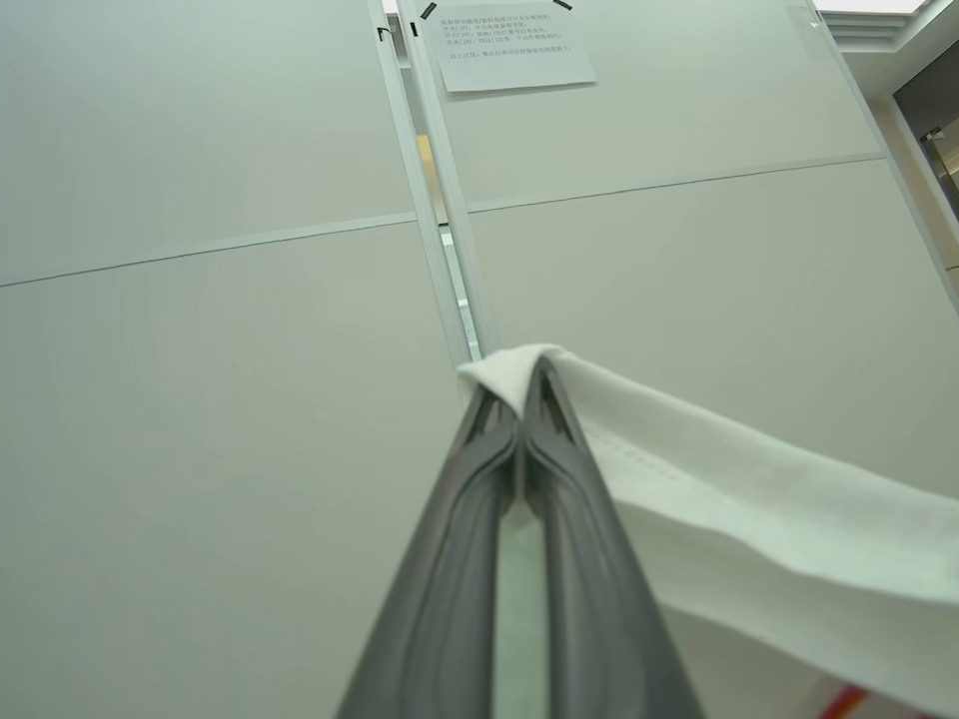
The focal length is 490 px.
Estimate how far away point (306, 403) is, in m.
0.724
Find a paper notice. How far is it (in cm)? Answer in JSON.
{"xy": [512, 46], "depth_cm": 92.9}
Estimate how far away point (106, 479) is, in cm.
65.0
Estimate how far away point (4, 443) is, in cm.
63.8
